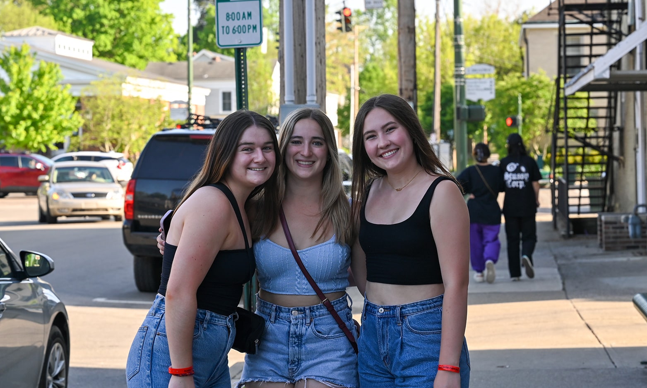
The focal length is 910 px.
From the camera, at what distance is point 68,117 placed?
47.1m

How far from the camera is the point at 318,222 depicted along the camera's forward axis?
3.65 metres

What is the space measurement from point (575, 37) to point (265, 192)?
119 feet

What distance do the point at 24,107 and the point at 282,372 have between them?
44.9 metres

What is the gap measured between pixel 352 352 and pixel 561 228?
1619 cm

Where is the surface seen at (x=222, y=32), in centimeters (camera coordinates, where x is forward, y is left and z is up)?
(777, 87, 139)

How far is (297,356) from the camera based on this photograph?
3545mm

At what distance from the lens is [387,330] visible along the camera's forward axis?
3.48 metres

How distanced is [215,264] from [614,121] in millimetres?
18126

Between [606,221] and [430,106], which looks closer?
[606,221]

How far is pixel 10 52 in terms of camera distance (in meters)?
46.6

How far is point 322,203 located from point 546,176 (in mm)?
40533

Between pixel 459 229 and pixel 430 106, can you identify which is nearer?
pixel 459 229

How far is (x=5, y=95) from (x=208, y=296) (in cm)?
4566

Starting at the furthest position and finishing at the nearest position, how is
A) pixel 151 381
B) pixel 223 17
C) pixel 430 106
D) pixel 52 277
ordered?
pixel 430 106 > pixel 52 277 > pixel 223 17 > pixel 151 381

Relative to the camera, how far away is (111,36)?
72702 millimetres

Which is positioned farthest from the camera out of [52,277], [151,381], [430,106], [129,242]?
[430,106]

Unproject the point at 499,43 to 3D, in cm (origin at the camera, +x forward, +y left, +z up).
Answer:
(5952, -1154, 988)

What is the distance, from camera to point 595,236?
18.0 meters

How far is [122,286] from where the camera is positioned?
42.0 feet

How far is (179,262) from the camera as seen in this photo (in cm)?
323

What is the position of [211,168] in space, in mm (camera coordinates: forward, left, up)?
(3466, 428, 96)

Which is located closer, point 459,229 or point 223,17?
point 459,229
